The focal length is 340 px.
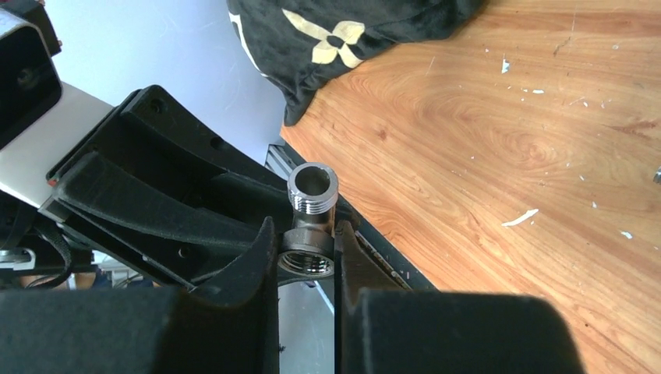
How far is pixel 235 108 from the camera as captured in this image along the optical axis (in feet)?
2.392

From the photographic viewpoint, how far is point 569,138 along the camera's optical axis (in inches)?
9.96

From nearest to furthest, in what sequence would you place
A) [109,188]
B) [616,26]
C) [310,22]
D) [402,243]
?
[109,188] < [616,26] < [402,243] < [310,22]

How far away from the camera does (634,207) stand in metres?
0.218

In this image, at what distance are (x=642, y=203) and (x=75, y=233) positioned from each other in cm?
32.2

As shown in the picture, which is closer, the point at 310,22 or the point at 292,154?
the point at 310,22

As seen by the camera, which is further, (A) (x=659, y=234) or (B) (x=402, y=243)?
(B) (x=402, y=243)

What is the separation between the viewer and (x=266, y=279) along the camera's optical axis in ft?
0.291

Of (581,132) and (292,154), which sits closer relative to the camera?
(581,132)

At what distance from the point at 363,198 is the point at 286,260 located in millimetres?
342

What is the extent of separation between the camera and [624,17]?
0.228 m

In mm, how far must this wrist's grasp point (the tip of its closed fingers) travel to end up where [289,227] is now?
35

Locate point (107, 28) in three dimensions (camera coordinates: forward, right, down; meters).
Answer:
(0.569, -0.378, -0.269)

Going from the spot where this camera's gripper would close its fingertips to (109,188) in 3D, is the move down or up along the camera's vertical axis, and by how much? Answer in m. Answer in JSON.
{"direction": "up", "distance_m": 0.018}

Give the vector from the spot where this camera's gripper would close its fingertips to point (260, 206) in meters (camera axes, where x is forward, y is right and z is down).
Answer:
(0.027, -0.029, -0.008)

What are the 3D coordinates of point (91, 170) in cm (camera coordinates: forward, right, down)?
(13.2, -9.4, -0.6)

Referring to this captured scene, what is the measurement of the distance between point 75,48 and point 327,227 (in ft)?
2.141

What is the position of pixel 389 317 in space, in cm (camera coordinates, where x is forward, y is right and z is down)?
(4.1, 0.8, 1.6)

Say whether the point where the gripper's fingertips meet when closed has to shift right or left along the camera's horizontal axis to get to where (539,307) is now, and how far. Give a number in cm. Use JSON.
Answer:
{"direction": "right", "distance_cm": 2.7}

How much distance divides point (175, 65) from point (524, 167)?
621mm

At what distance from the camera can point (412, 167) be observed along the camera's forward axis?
39.3 centimetres

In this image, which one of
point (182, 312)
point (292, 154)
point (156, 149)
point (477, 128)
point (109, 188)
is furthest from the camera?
point (292, 154)

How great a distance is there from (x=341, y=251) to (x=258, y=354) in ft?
0.127

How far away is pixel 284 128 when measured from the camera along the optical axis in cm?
73.2

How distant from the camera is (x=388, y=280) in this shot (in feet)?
0.276

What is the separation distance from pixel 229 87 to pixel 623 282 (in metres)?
0.685

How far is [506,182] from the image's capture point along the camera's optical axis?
29.5cm
